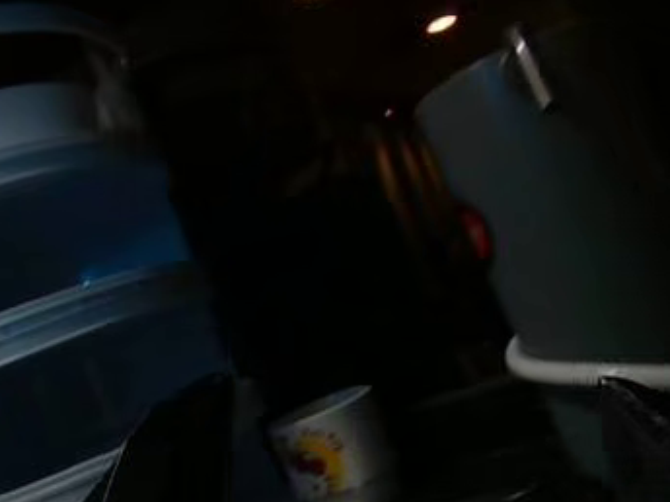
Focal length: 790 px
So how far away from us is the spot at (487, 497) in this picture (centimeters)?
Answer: 47.7 centimeters
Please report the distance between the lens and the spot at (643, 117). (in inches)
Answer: 15.8 inches
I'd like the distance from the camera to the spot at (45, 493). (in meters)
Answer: 0.477 meters
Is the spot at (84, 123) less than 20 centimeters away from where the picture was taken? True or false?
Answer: false
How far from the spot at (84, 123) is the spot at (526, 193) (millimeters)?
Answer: 328 millimeters
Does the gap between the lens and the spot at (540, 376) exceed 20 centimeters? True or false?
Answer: true
